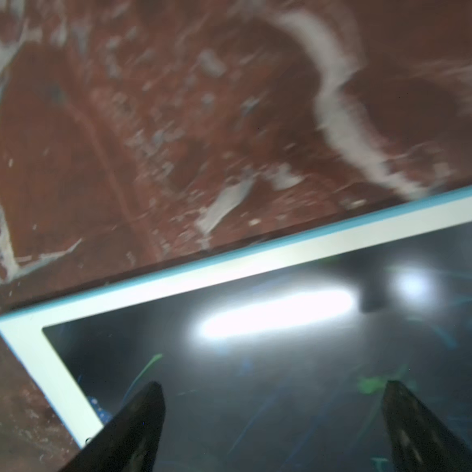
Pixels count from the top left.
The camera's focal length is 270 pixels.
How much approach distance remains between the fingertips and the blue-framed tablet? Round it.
~3 cm
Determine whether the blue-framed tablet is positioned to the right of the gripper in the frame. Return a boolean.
True
